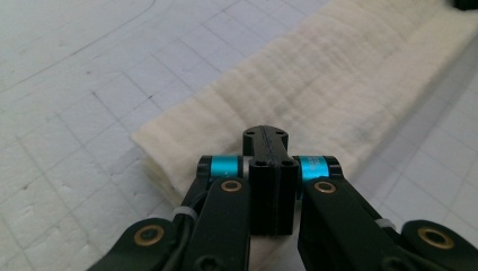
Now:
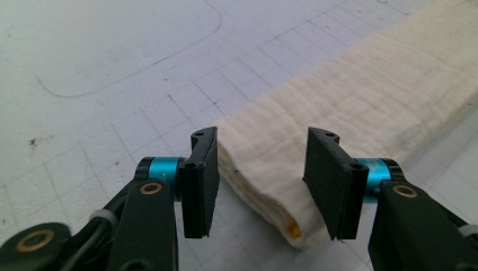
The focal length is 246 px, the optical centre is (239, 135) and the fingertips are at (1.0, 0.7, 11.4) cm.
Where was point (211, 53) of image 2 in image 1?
[145, 35]
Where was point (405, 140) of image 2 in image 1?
[366, 132]
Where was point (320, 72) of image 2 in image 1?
[275, 54]
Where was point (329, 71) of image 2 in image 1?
[285, 52]
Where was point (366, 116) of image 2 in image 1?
[324, 110]
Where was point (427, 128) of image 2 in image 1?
[393, 112]
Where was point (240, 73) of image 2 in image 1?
[181, 57]
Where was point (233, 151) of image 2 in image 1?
[169, 166]
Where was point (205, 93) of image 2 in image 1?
[139, 85]
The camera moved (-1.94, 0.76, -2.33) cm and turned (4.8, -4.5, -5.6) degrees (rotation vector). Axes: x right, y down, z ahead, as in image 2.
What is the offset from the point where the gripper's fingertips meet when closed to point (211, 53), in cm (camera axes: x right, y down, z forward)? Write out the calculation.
In image 1: (145, 35)
Lens distortion: small
With the camera's turn undone = (145, 35) rotated by (-4.8, 4.5, 5.6) degrees = (178, 53)
Disparity in x = 178 - 211 = -33 px
Pixels from centre = 178 - 239 = -61 px
Depth = (focal length * move right - pixels from centre * move ahead) / disparity = (246 * (-1.94) - (-61) * (-2.33)) / (-33) = (-477.24 - 142.13) / (-33) = -619.37 / (-33) = 18.8 cm
Right of the camera = (x - centre x) * depth / focal length = (211 - 239) * 18.8 / 246 = -2.1 cm
Down from the camera = (y - centre y) * depth / focal length = (53 - 135) * 18.8 / 246 = -6.3 cm
Offset = (right, down, depth) - fingertips = (-2.1, -6.3, 18.8) - (1.0, 0.7, 11.4) = (-3.1, -7.0, 7.4) cm
Between the fingers? no
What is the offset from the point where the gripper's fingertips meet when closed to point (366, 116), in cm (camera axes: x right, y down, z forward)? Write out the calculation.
In image 1: (324, 110)
Lens distortion: too large to triangulate
Estimated depth ≈ 13.0 cm
Right of the camera = (x - centre x) * depth / focal length = (366 - 239) * 13.0 / 246 = 6.7 cm
Down from the camera = (y - centre y) * depth / focal length = (116 - 135) * 13.0 / 246 = -1.0 cm
Offset = (right, down, depth) - fingertips = (6.7, -1.0, 13.0) - (1.0, 0.7, 11.4) = (5.7, -1.7, 1.6) cm
Between the fingers? no
